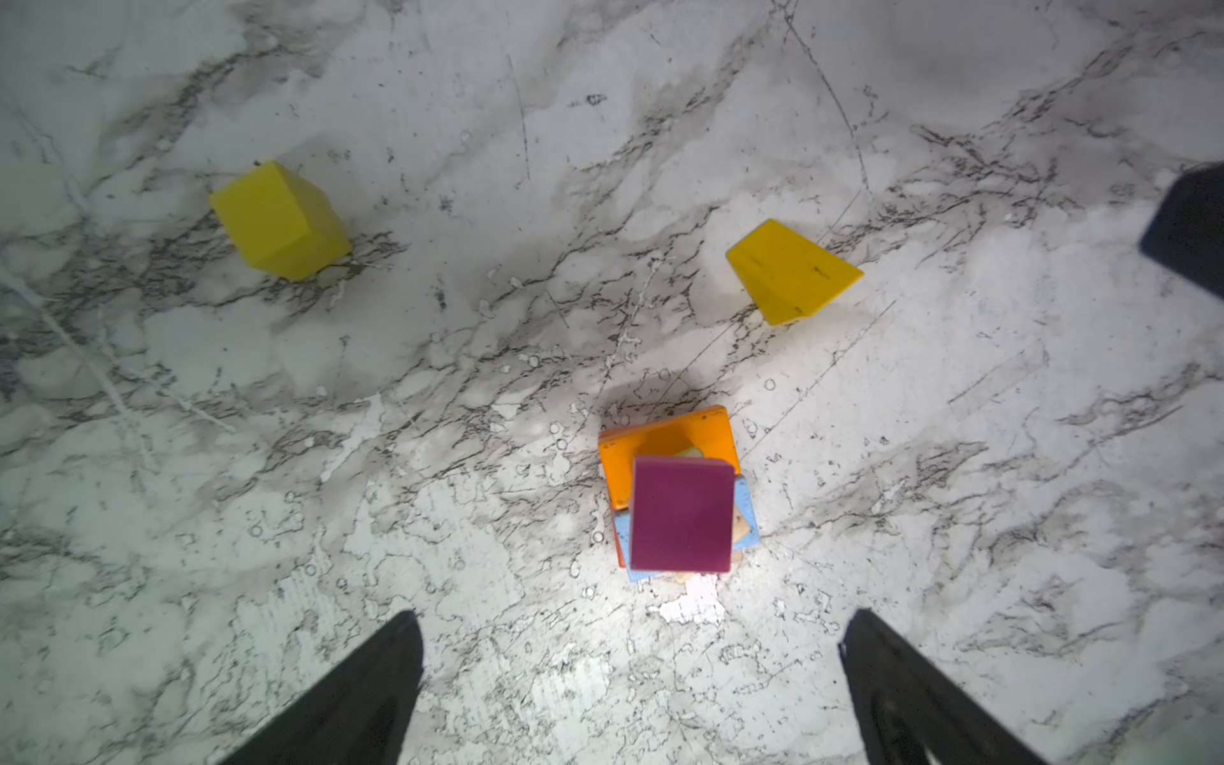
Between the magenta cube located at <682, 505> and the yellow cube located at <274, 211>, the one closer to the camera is the magenta cube.
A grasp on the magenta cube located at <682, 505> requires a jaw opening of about 0.029 meters.
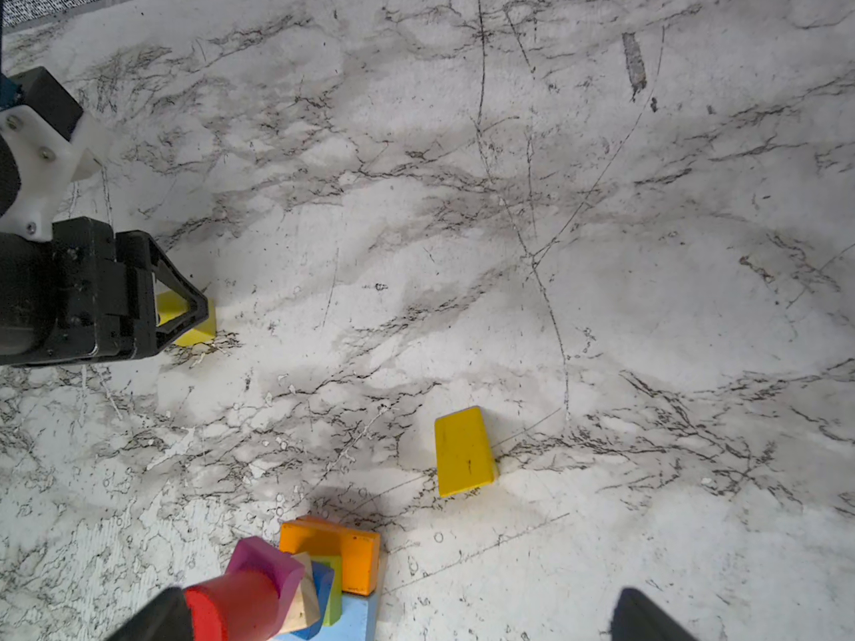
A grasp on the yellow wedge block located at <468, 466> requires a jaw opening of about 0.030 meters.
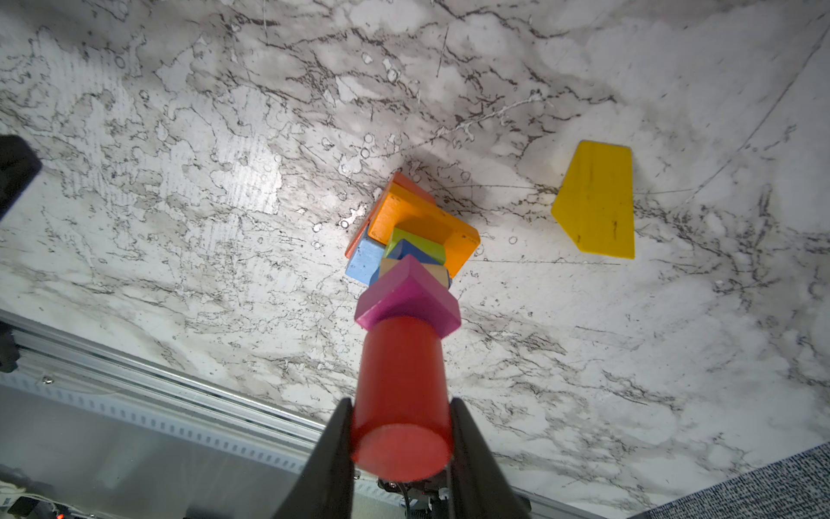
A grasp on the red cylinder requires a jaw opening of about 0.026 meters.
